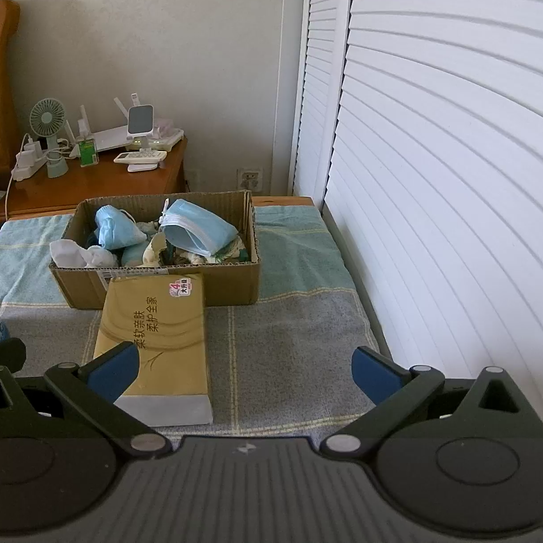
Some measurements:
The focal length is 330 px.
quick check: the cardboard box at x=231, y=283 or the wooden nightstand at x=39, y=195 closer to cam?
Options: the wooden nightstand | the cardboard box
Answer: the cardboard box
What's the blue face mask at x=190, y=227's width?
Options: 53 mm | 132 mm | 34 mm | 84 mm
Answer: 53 mm
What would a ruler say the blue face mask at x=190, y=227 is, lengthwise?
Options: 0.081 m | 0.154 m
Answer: 0.081 m
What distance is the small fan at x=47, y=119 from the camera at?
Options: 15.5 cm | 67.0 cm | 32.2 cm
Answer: 67.0 cm
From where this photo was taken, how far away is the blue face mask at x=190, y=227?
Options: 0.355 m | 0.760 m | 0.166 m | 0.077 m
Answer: 0.355 m
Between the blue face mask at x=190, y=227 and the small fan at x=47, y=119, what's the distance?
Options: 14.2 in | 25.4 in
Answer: 25.4 in
